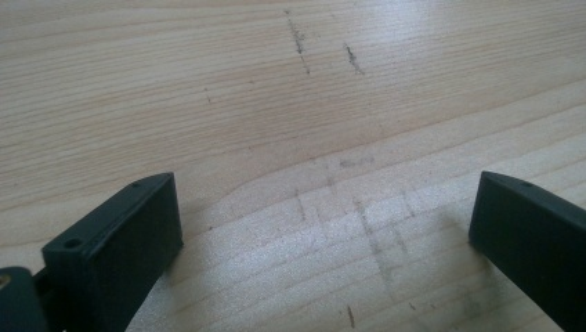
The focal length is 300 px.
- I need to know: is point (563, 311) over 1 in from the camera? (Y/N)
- Y
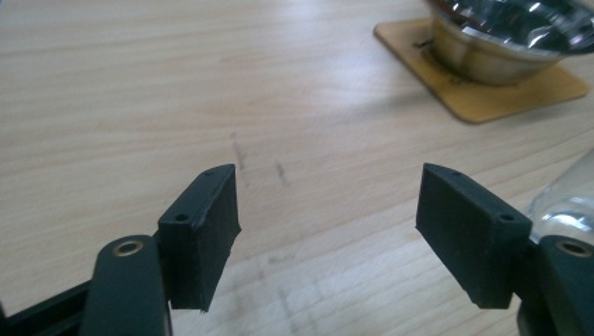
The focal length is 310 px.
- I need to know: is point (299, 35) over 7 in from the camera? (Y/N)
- Y
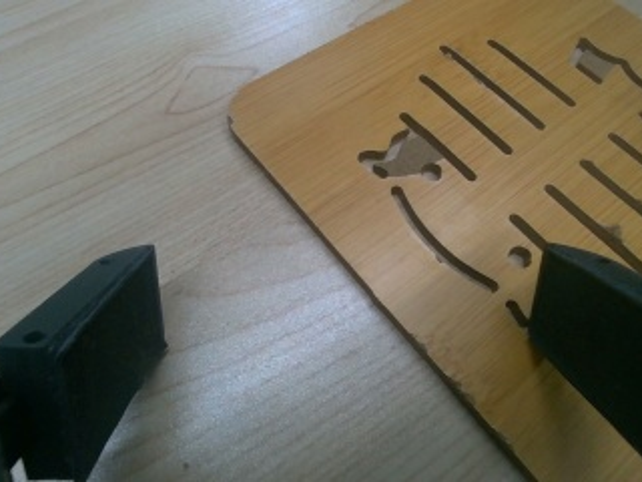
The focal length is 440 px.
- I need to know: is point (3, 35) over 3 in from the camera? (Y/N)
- Y
